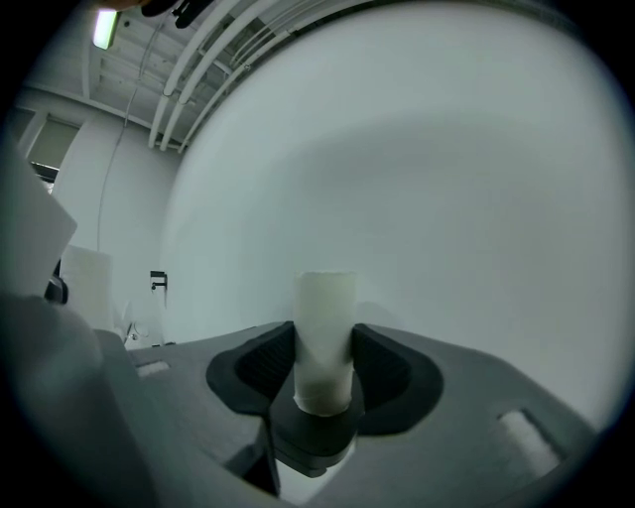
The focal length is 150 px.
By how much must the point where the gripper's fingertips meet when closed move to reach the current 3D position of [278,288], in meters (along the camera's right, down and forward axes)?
(-0.049, -0.001, 0.095)

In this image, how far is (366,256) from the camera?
0.489ft

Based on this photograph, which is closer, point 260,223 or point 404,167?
point 404,167

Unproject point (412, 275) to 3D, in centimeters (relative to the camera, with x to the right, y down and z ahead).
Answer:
(8.6, 2.3, 12.5)

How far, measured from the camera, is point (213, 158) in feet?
1.61

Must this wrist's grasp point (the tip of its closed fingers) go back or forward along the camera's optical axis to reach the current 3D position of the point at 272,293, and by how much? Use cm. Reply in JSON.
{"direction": "forward", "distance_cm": 10.0}

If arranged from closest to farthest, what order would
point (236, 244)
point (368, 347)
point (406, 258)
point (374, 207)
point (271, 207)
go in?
point (368, 347) → point (406, 258) → point (374, 207) → point (271, 207) → point (236, 244)

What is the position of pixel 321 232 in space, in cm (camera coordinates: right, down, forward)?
(0.4, -2.2, 18.0)

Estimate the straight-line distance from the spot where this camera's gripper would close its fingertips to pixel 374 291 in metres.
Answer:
0.07

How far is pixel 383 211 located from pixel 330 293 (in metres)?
0.10

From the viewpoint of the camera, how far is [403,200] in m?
0.14

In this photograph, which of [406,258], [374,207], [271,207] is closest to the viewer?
[406,258]

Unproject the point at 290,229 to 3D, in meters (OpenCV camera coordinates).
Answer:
(-0.040, -0.030, 0.206)

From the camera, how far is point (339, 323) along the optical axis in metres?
0.10

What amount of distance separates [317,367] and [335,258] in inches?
4.24

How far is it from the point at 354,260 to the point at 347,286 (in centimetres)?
5.7

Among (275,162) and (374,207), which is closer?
(374,207)

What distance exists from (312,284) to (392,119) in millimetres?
231

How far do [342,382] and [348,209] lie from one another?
0.17 m

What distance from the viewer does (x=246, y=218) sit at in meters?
0.27

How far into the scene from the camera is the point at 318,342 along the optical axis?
9.8cm

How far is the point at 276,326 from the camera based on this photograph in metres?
0.10

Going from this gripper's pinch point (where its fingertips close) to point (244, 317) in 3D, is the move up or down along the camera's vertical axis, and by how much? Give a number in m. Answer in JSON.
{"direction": "down", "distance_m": 0.062}

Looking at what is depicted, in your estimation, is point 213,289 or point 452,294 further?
point 213,289

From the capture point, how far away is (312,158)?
8.20 inches

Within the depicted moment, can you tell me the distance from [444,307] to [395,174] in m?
0.14

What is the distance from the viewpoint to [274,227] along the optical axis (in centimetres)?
22.3
